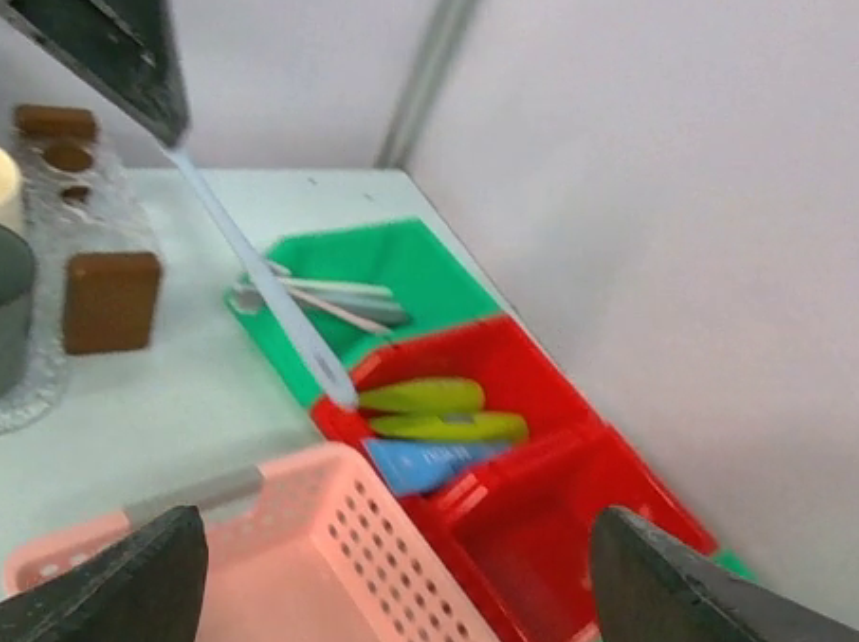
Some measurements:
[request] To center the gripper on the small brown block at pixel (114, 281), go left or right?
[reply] Confirmed: left.
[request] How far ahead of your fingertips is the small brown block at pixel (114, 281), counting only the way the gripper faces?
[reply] 330 millimeters in the pointing direction.
